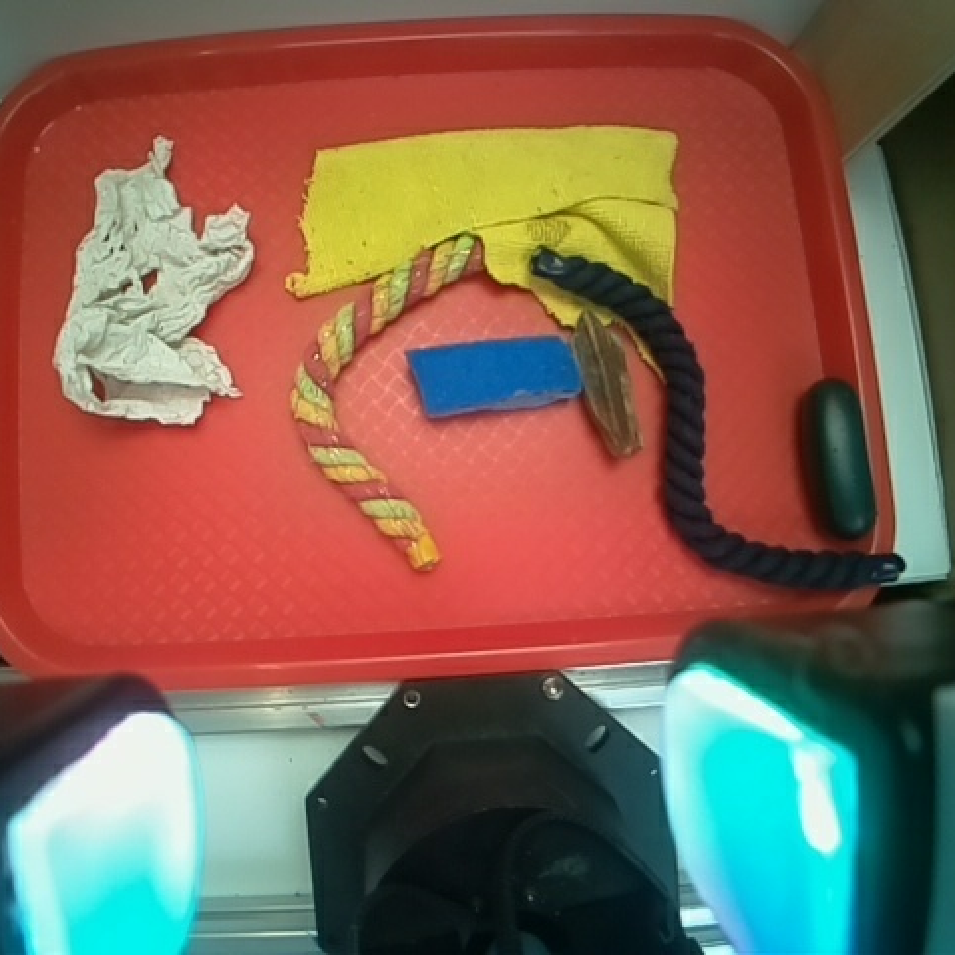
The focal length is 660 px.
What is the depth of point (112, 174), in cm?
29.8
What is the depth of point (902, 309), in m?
0.303
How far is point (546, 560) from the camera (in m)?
0.291
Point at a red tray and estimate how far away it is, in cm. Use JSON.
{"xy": [182, 556], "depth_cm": 28.9}
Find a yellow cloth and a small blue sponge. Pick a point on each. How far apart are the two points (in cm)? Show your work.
Yellow cloth: pixel (583, 190), depth ≈ 28.6 cm
Small blue sponge: pixel (514, 373), depth ≈ 27.9 cm
Offset across the image ≈ 8.9 cm
Depth offset = 28.6 − 27.9 = 0.7 cm
Distance = √(offset across the image² + depth offset²) = √(8.9² + 0.7²) = 8.9 cm
